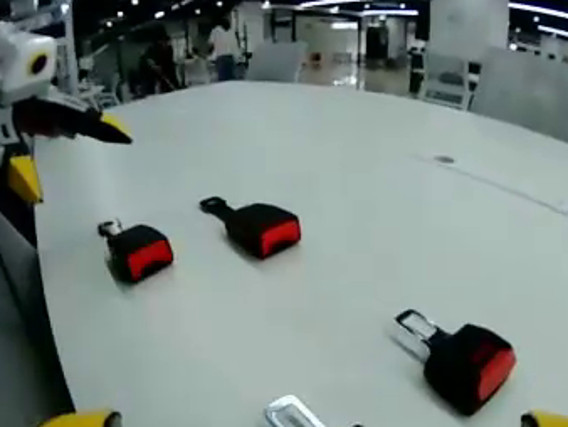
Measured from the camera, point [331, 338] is twenty-three centimetres away.
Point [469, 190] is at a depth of forty-six centimetres.
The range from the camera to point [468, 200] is forty-three centimetres.
